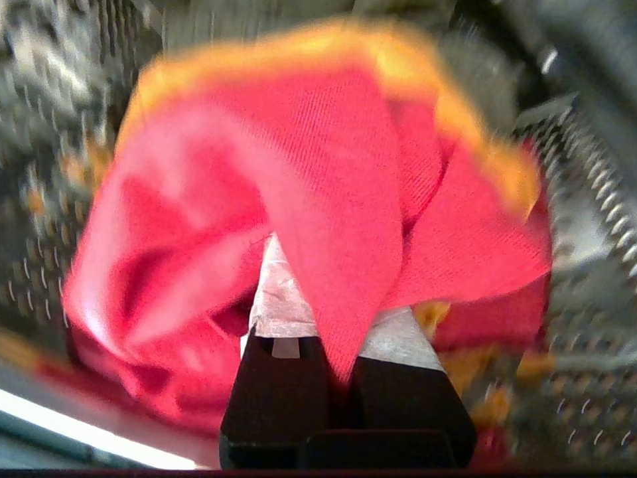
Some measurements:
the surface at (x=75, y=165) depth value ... 27 cm
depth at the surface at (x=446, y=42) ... 38 cm
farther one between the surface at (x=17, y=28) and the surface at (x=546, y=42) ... the surface at (x=546, y=42)
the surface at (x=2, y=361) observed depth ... 13 cm
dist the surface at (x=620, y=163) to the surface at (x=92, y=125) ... 36 cm
